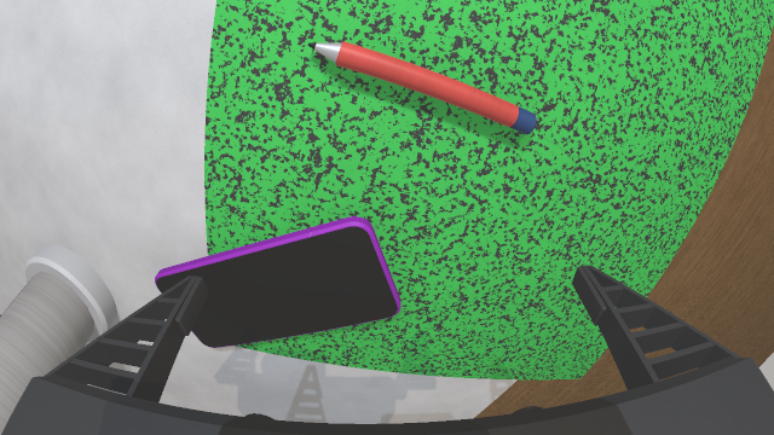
Along the tool axis, the pen sits beyond the tool tip by 3 inches.
Measured from the fingertips, the phone is 5 inches away.
Along where the gripper points, the separation between its tips and the spot at pixel column 317, row 79 is 4 inches.
